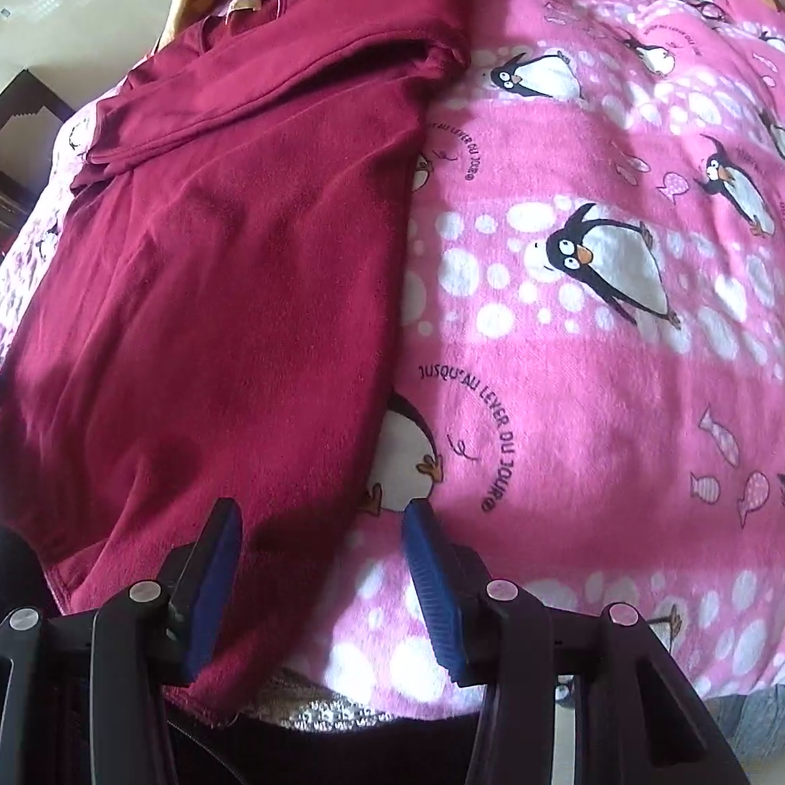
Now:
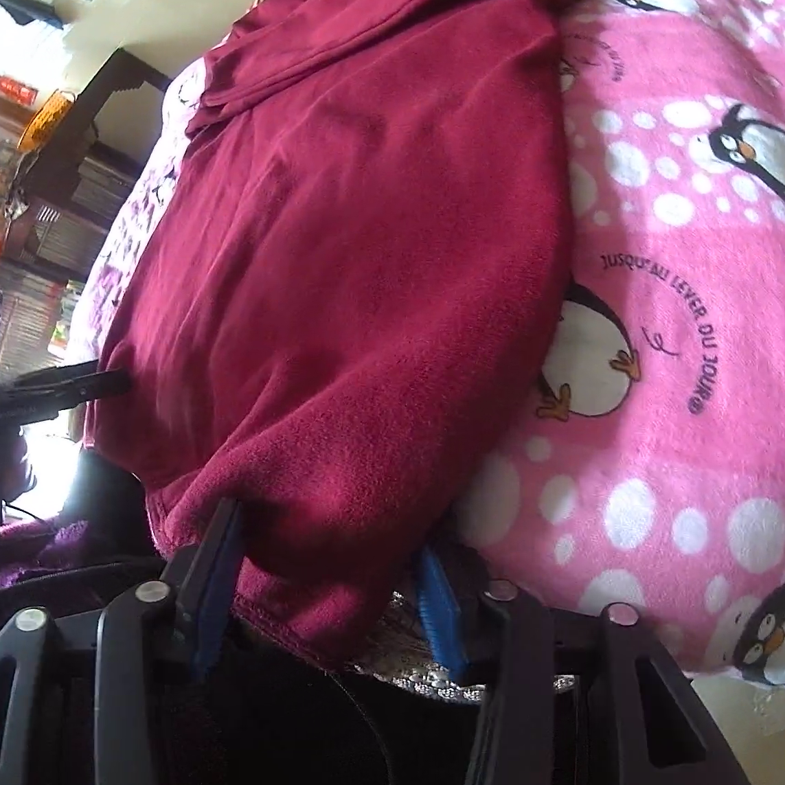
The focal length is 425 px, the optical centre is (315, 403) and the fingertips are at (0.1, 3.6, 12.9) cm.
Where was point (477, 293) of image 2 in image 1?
[309, 407]
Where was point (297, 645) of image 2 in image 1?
[186, 701]
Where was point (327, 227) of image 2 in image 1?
[186, 321]
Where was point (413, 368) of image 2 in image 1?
[256, 475]
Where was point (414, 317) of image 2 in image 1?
[256, 423]
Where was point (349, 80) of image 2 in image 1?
[221, 160]
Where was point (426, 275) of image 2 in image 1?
[267, 382]
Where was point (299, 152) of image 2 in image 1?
[167, 234]
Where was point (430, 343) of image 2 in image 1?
[270, 450]
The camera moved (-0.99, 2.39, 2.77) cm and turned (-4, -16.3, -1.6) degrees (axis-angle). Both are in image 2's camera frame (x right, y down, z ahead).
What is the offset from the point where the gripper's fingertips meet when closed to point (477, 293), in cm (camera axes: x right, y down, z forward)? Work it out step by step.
Same point in image 1: (309, 407)
Lens distortion: too large to triangulate
Depth by eye ≈ 11.3 cm
Right of the camera ≈ 4.7 cm
Down from the camera ≈ -3.2 cm
From the fingertips = (right, down, depth) − fingertips = (4.7, -3.2, 11.3) − (0.1, 3.6, 12.9) = (4.6, -6.8, -1.6) cm
Between the fingers? no
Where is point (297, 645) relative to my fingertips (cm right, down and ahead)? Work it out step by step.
Same point in image 1: (186, 701)
Lens distortion: too large to triangulate
Depth by eye ≈ 11.1 cm
Right of the camera ≈ -0.5 cm
Down from the camera ≈ 7.1 cm
From the fingertips = (right, down, depth) − fingertips = (-0.5, 7.1, 11.1) − (0.1, 3.6, 12.9) = (-0.6, 3.5, -1.8) cm
Between the fingers? no
